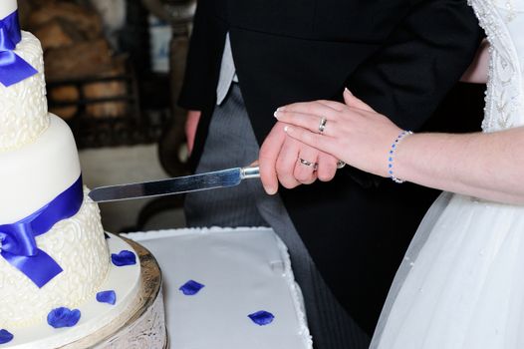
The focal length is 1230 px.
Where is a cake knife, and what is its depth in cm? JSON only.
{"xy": [174, 184], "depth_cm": 166.2}
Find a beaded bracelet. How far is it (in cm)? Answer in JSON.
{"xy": [393, 155], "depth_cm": 161.1}
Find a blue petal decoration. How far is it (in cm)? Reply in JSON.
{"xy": [63, 317], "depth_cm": 152.5}
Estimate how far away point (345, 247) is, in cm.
201.0
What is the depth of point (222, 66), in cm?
211.0
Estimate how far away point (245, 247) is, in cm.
191.9
